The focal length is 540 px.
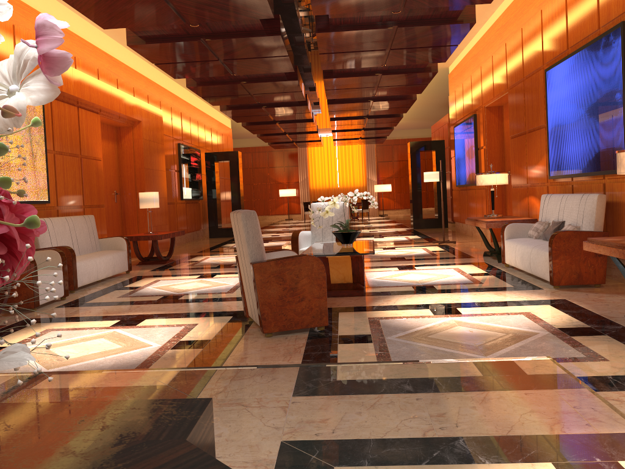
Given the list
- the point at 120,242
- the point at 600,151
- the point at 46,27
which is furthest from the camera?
the point at 120,242

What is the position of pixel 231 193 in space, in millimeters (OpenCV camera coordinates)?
(-2349, -568, 15706)

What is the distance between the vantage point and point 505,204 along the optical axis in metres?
10.5

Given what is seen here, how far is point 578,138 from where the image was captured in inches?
246

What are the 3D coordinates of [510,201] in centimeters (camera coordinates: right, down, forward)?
(376, -22, 1026)

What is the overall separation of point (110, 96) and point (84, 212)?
7.10ft

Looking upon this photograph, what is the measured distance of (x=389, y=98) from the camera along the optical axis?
13079 millimetres

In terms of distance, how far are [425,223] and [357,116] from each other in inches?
146

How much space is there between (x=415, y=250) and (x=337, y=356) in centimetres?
643

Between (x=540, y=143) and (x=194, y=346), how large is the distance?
581 centimetres

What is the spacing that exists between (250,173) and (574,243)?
22.8 metres

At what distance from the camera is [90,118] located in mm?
8931

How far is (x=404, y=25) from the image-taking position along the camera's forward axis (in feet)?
24.1

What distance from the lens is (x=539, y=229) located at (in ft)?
21.6

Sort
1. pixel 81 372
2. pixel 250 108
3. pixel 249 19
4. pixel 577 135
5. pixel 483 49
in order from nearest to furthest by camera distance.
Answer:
pixel 81 372, pixel 577 135, pixel 249 19, pixel 483 49, pixel 250 108

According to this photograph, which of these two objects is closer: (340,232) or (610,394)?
(610,394)

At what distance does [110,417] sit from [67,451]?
0.33 feet

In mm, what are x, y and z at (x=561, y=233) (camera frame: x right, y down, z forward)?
(2476, 206, 5371)

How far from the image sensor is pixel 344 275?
5.64 metres

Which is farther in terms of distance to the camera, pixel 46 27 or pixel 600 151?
pixel 600 151

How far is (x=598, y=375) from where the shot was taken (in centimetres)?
292

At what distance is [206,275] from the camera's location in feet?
25.5

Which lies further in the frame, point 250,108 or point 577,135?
point 250,108
